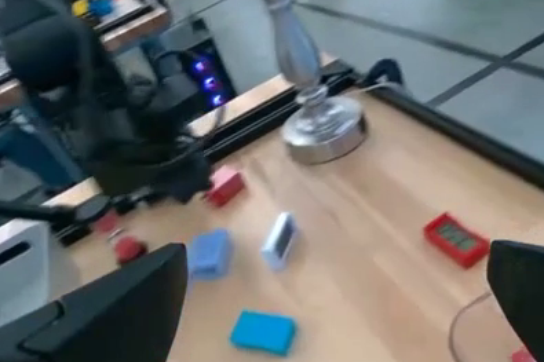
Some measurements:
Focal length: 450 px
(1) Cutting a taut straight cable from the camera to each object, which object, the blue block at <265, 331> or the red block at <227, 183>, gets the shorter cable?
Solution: the blue block
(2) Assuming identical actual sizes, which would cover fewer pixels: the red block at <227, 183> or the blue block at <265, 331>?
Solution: the red block
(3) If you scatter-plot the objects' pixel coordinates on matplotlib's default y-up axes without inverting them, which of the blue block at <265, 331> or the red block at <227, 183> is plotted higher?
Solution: the blue block
